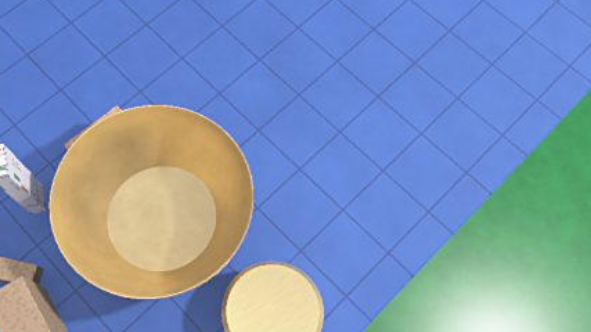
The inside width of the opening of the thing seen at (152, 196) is 16.7 centimeters.
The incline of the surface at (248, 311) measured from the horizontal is 0°.
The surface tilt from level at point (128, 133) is 64°.
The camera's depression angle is 68°.
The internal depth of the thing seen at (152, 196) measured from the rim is 6.3 centimeters.
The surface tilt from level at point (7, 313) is 0°.
